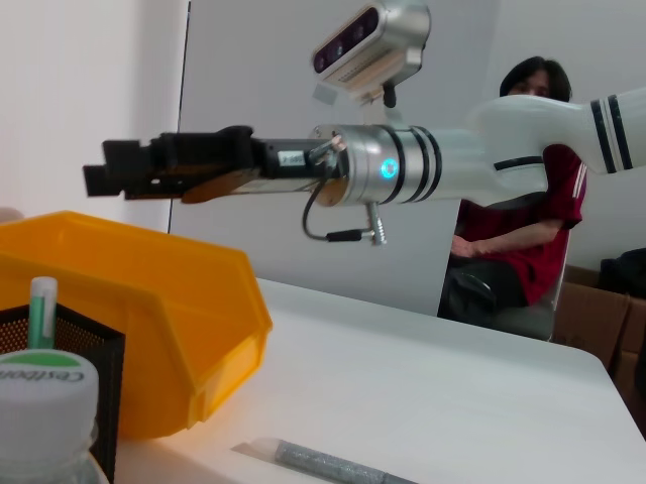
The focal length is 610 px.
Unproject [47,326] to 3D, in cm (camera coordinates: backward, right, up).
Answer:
(-38.1, -16.5, -5.0)

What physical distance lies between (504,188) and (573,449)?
253mm

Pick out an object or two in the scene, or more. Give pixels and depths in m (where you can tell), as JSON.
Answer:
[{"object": "seated person", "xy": [537, 264], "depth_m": 2.034}, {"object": "bottle cap", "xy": [45, 388], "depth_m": 0.159}, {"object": "trash can", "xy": [152, 323], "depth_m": 0.410}, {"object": "pen holder", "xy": [82, 352]}, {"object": "art knife", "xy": [333, 466], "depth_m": 0.437}]

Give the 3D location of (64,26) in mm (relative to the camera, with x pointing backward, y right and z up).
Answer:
(-581, -236, 205)

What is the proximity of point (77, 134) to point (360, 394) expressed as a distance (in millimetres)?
386

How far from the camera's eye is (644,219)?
2720 millimetres

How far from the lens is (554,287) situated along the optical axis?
2.195 m

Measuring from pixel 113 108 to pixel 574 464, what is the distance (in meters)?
0.580

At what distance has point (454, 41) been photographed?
75.7 centimetres

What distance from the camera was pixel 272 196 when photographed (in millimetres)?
846

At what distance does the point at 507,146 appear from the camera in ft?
1.424

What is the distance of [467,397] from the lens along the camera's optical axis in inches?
23.62

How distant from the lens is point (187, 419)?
42.7 cm

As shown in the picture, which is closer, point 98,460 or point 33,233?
point 98,460

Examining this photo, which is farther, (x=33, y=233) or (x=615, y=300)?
(x=615, y=300)

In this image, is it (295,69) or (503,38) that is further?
(503,38)

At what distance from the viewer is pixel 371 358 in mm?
654

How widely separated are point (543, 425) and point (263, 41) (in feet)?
1.832
